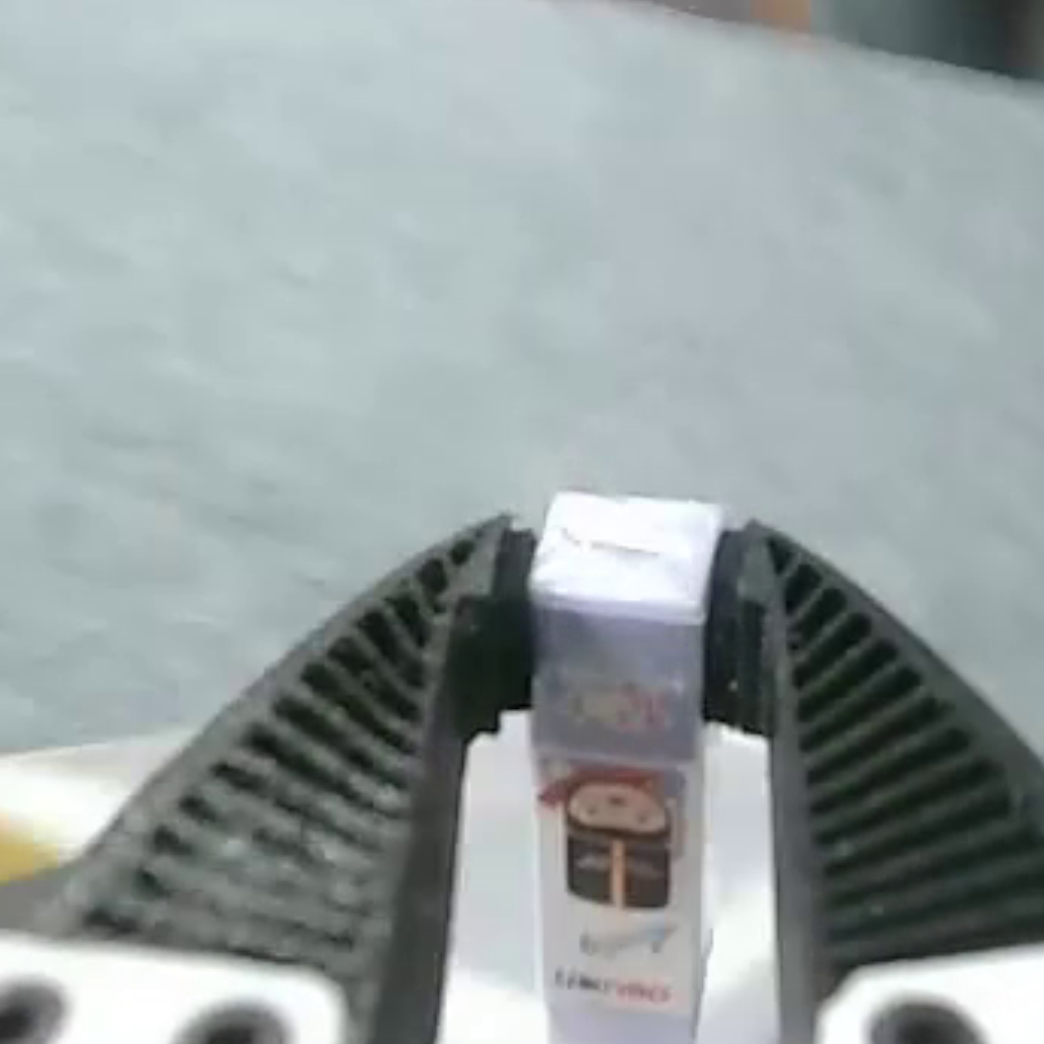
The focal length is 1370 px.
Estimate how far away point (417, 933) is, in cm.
8.8
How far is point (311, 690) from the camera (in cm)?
10.5
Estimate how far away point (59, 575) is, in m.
0.467
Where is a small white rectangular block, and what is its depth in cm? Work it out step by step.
Location: (626, 830)
Opposite edges: (531, 775), (701, 781)
Size in pixels = √((701 − 531)² + (781 − 775)²) = 170 px
Real size ≈ 1.7 cm
Distance from the camera = focal length × real size ÷ size in pixels = 1370 × 1.7 ÷ 170 = 13.7 cm
